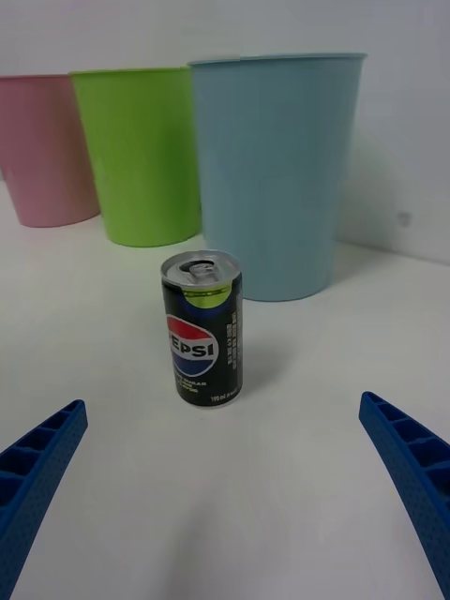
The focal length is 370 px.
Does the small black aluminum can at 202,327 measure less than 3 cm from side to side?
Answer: no
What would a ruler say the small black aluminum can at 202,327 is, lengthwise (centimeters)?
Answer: 11.2
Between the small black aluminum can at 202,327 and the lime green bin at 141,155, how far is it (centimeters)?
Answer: 32.1
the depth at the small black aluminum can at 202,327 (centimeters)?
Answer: 23.3
